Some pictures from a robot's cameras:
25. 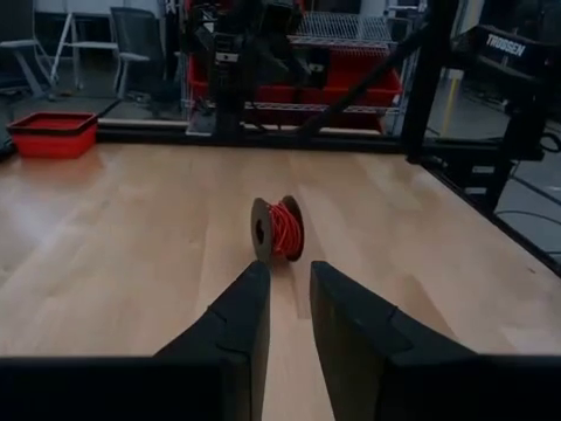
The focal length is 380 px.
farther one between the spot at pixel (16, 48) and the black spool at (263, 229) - the spot at pixel (16, 48)
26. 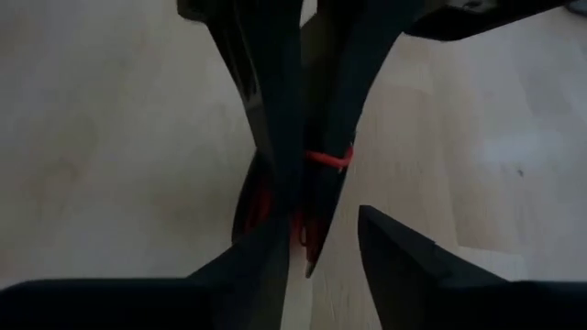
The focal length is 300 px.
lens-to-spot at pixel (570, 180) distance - 215 millimeters
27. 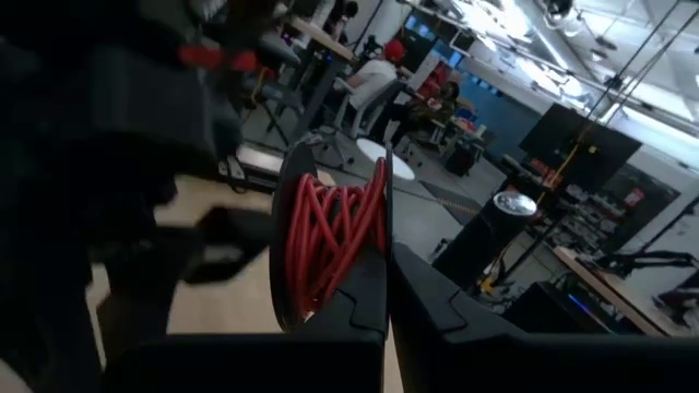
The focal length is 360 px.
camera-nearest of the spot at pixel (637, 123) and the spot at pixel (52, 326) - the spot at pixel (52, 326)
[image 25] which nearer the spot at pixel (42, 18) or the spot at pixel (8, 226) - the spot at pixel (8, 226)
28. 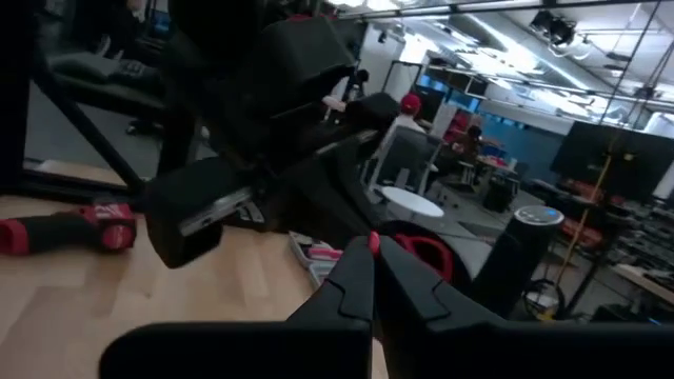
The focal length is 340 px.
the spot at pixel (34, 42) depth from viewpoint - 511 millimeters
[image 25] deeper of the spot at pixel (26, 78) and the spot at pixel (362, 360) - the spot at pixel (26, 78)
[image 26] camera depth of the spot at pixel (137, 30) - 207 millimeters
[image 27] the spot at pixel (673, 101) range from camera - 4244 millimeters
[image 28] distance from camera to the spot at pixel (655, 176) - 2035 millimeters
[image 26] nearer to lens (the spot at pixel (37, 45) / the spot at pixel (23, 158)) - the spot at pixel (23, 158)
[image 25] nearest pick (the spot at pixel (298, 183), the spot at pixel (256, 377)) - the spot at pixel (256, 377)
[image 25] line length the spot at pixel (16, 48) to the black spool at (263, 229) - 2926 millimeters
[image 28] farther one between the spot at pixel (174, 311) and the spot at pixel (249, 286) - the spot at pixel (249, 286)
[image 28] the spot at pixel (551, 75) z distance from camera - 4912 millimeters
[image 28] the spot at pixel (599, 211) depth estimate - 2210 millimeters
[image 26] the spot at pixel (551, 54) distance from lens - 283 millimeters
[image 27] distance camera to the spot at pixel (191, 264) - 170 millimeters
